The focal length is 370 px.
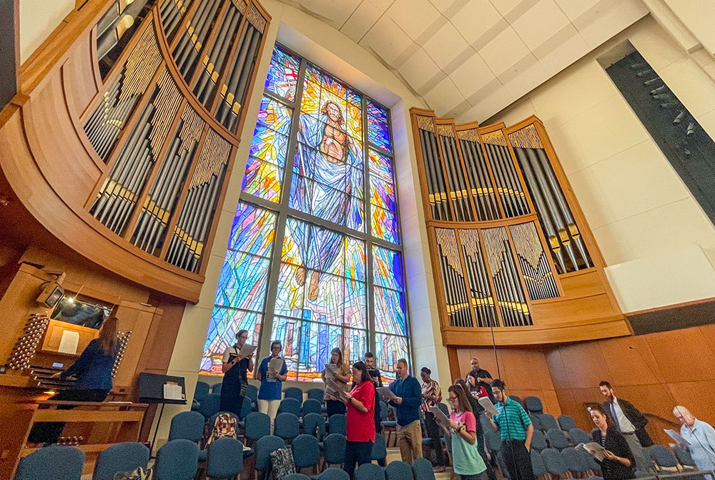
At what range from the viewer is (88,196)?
10.00ft

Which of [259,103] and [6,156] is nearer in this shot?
[6,156]

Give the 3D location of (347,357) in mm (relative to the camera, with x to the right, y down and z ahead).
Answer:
(-156, 1897, 5949)

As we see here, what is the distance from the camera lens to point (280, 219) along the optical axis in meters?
6.16

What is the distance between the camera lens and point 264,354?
5082mm

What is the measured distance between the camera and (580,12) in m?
8.24

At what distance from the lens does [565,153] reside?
8273 mm

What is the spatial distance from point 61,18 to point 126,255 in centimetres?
208

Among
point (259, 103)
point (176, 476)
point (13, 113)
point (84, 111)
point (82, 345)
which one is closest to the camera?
point (13, 113)

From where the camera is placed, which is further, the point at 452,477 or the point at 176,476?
the point at 452,477

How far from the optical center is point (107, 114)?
3350 mm

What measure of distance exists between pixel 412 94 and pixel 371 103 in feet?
4.96

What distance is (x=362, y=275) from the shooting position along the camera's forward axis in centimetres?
689

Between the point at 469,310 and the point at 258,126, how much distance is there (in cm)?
515

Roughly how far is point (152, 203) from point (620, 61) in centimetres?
996

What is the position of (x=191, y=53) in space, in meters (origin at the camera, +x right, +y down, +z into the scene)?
(-2.28, -2.56, 5.04)

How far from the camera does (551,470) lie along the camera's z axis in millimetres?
3635

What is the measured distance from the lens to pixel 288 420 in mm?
3502

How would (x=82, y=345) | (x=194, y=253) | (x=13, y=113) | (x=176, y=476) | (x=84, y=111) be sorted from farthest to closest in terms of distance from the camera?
(x=194, y=253) → (x=82, y=345) → (x=84, y=111) → (x=176, y=476) → (x=13, y=113)

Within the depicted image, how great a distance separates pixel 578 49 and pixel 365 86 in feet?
16.7

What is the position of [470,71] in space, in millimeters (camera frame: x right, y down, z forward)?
(3012, -4485, 9773)

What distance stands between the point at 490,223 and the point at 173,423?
21.7ft

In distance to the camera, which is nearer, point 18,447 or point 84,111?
point 18,447
